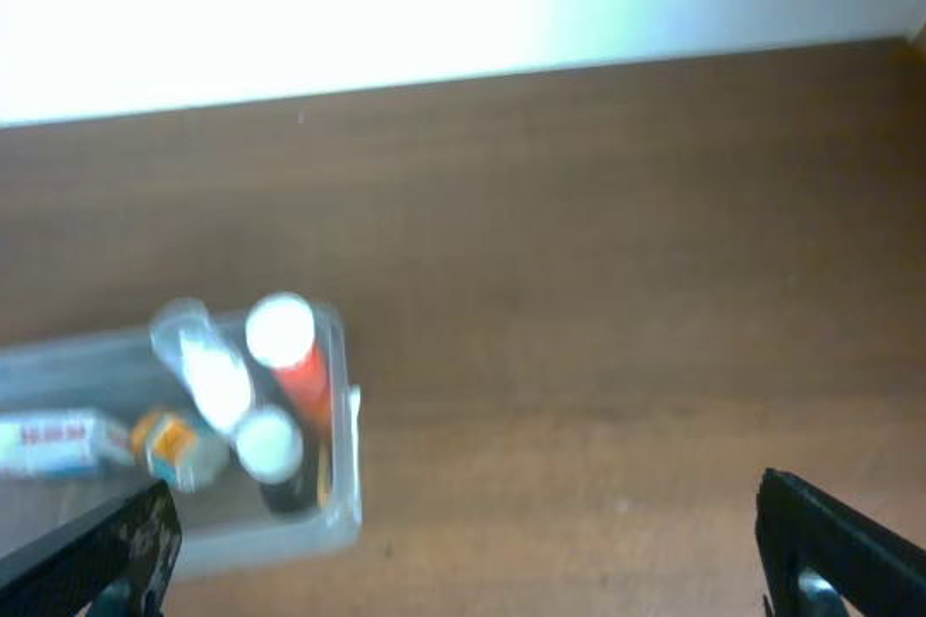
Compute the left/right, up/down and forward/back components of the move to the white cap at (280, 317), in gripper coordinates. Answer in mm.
Move the gripper 86 mm left, 54 mm down and 187 mm forward.
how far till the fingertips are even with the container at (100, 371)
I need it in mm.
Still 227 mm.
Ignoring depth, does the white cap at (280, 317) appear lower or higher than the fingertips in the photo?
In the photo, the white cap at (280, 317) appears higher than the fingertips.
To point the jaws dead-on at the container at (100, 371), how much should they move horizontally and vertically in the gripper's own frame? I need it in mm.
Aligning the claw with the container at (100, 371) in gripper coordinates takes 219 mm left and 111 mm down.
